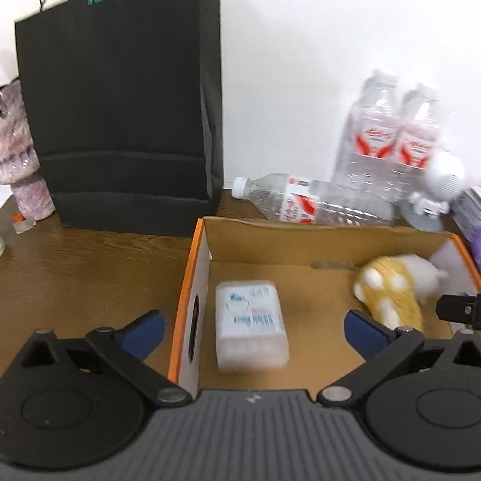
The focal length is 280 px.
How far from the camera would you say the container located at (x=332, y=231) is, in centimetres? 30.9
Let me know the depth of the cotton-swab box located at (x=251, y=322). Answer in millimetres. 249
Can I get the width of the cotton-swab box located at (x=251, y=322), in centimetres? 6.3
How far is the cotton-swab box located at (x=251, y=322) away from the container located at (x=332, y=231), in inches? 5.4
